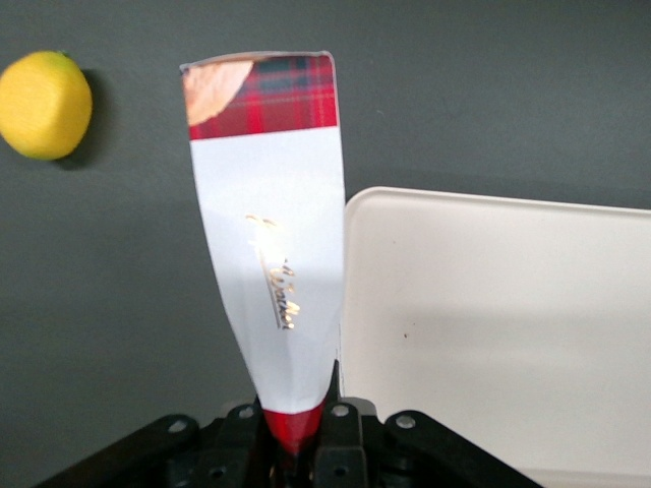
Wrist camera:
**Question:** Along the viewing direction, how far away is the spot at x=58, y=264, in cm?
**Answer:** about 33.9 cm

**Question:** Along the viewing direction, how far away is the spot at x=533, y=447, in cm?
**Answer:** about 37.2 cm

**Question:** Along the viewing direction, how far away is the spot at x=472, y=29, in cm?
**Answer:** about 33.8 cm

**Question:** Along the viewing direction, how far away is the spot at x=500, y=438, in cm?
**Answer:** about 37.0 cm

